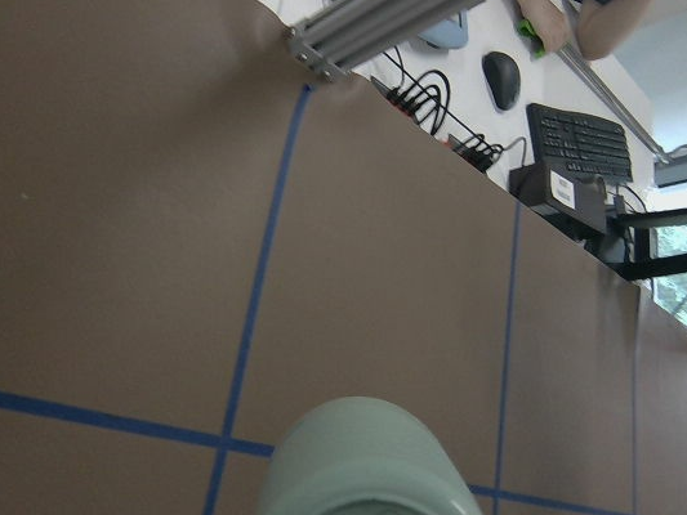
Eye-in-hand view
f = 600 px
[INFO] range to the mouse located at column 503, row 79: 105.9 centimeters.
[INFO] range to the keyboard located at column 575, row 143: 123.0 centimeters.
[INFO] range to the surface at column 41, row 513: 37.4 centimeters.
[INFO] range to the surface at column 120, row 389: 42.1 centimeters.
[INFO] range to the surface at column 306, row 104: 59.1 centimeters.
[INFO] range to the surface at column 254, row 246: 52.2 centimeters.
